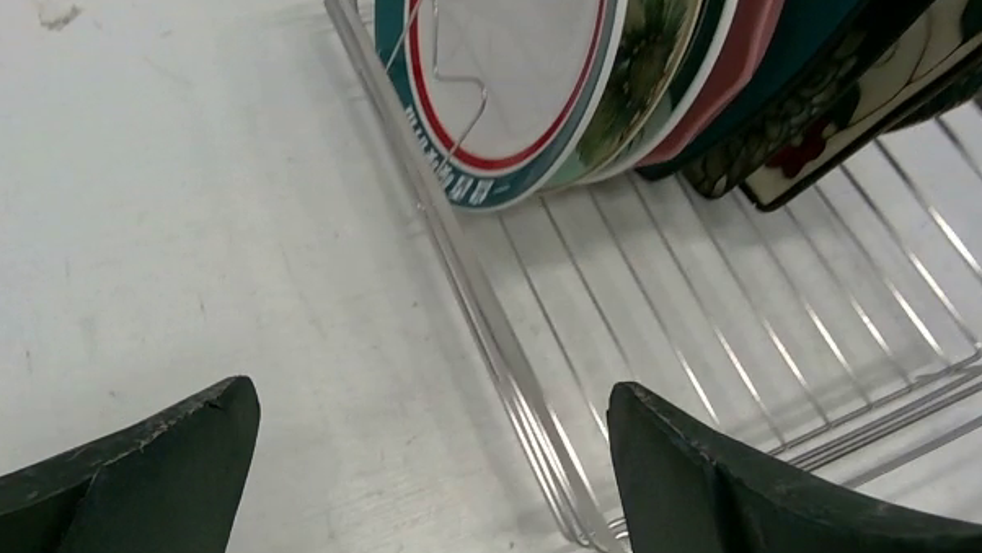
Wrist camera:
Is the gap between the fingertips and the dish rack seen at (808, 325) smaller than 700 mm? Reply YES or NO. YES
